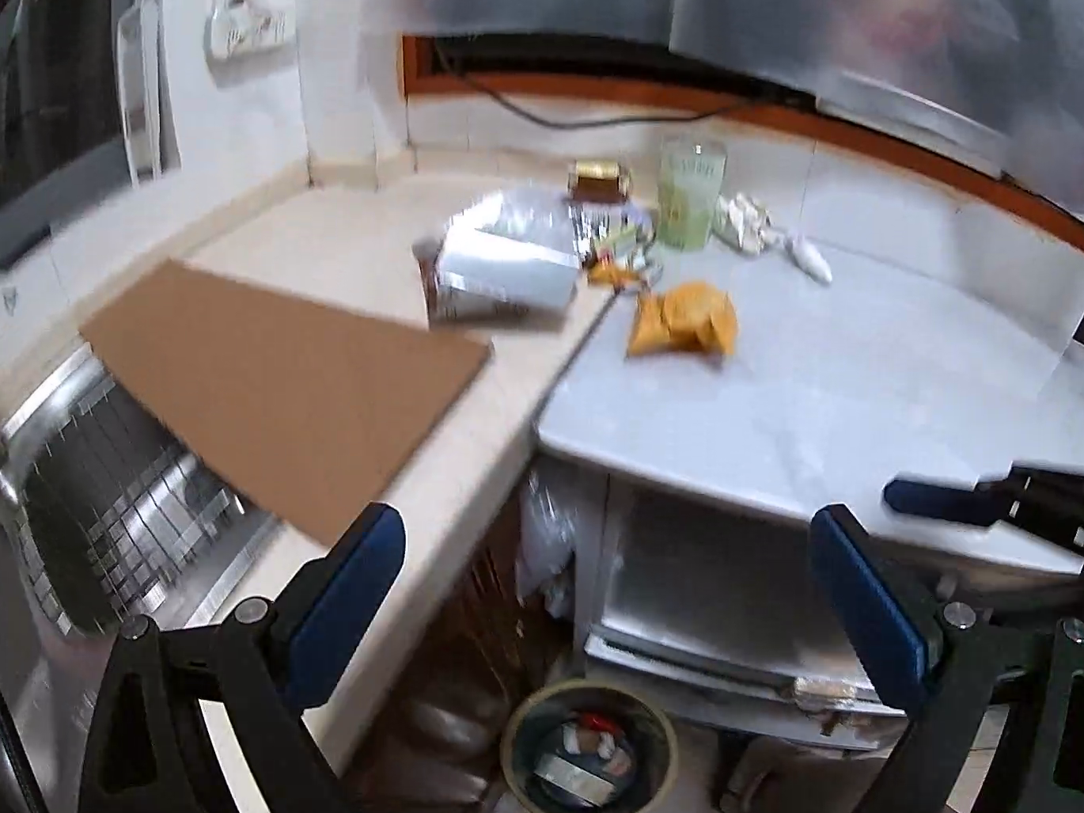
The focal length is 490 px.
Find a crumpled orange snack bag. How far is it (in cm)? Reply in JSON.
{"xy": [683, 319], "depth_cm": 32.0}
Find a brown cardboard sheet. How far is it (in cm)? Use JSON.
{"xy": [286, 381], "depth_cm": 27.8}
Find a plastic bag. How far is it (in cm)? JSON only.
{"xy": [543, 539], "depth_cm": 34.8}
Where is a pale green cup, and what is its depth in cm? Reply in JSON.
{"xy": [691, 190], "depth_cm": 43.0}
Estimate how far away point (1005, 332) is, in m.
0.42
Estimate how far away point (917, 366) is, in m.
0.35
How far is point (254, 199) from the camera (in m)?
0.54
